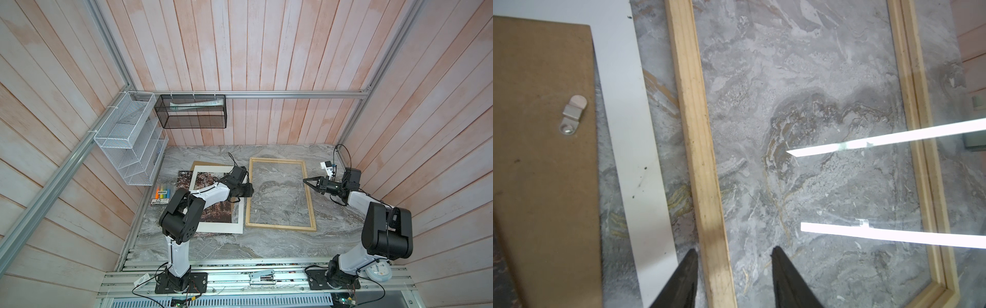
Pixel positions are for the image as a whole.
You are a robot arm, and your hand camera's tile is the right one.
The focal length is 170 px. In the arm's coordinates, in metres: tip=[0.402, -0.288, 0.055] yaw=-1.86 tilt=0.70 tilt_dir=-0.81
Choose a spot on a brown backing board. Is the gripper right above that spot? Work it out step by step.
Brown backing board: at (540, 159)
Spot straight below the gripper: (720, 244)
Offset right in the picture ≈ -0.099 m
Offset up in the picture ≈ 0.050 m
Picture right, in the arm's axes = (cos(yaw), sin(yaw)) = (cos(-1.86), sin(-1.86)) = (-0.285, -0.958)
Picture up, in the arm's axes = (-sin(yaw), cos(yaw)) = (0.958, -0.285)
Move = offset right · picture right + offset up · picture up = -0.099 · (-0.285, -0.958) + 0.050 · (0.958, -0.285) = (0.076, 0.081) m
Goal = tip + move = (0.402, -0.288) + (0.076, 0.081) = (0.478, -0.207) m
Length of the move = √(0.076² + 0.081²) = 0.111 m
Lined up (within 0.02 m)? 0.111 ≥ 0.02, so no
